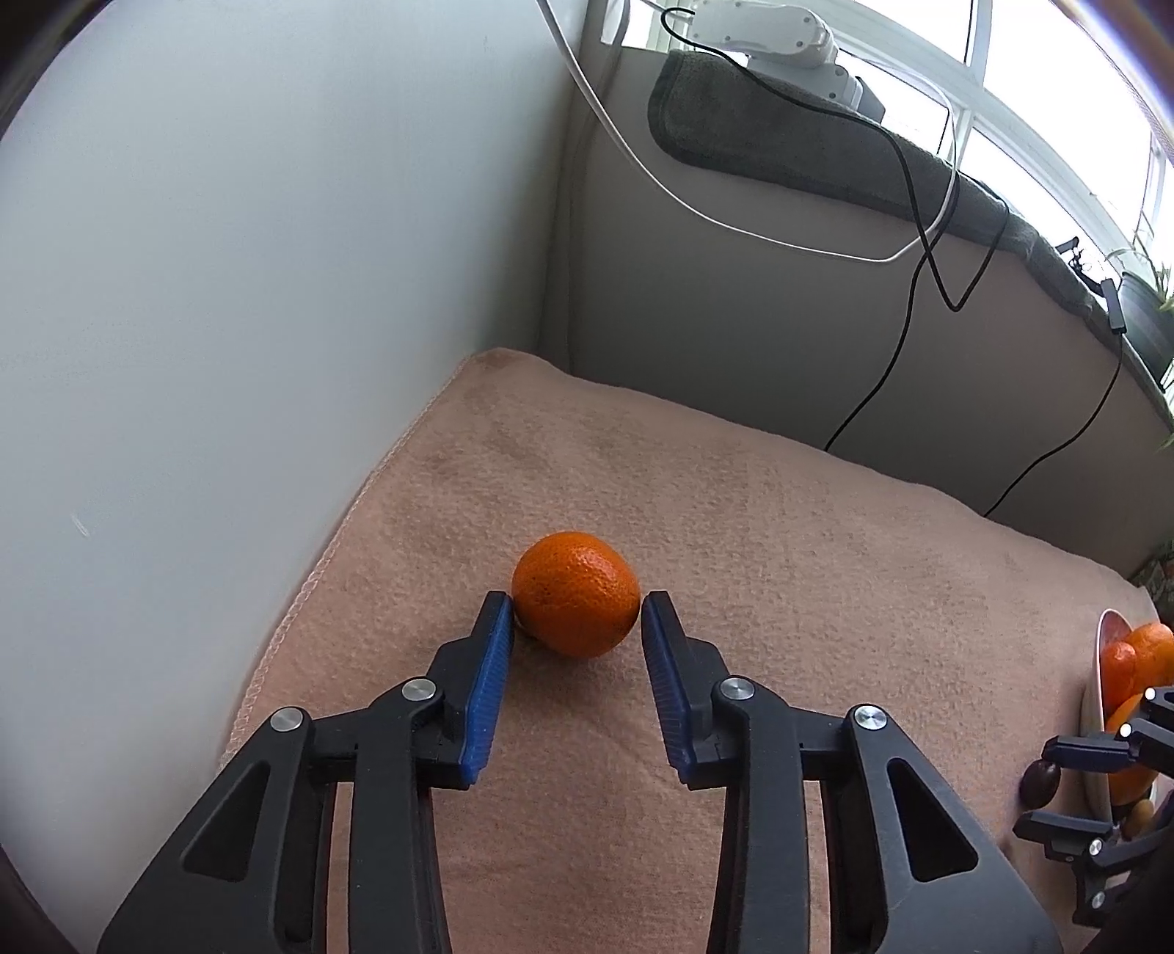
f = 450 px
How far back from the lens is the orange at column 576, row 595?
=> Somewhere near 111 mm.
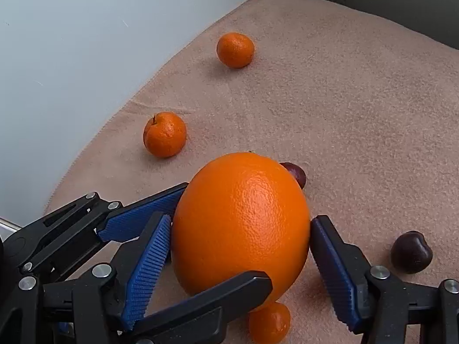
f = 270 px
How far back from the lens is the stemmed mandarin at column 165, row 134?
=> Somewhere near 224 mm.
